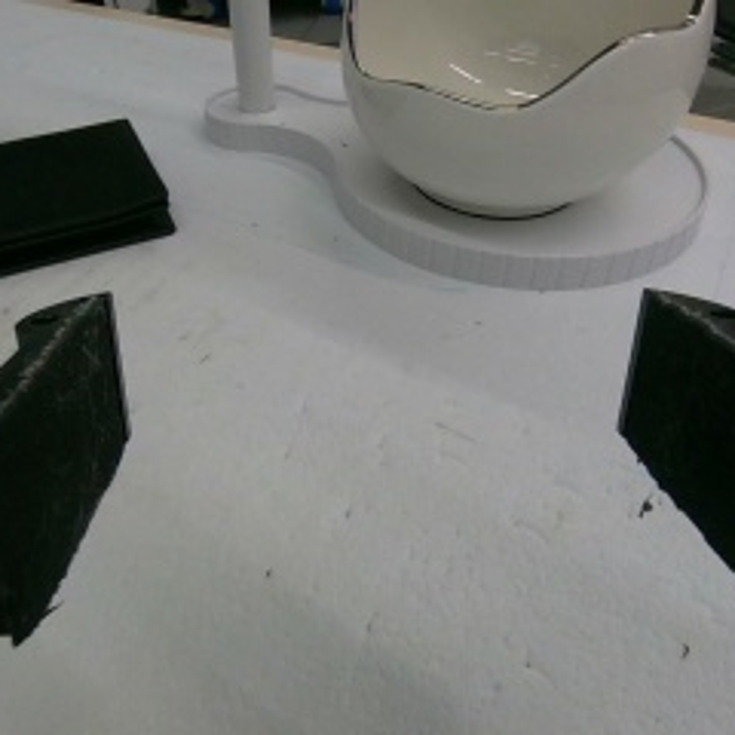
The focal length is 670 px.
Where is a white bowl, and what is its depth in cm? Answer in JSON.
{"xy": [482, 71], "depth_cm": 30.3}
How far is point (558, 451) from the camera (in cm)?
19.9
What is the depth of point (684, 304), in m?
0.097
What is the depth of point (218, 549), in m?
0.178
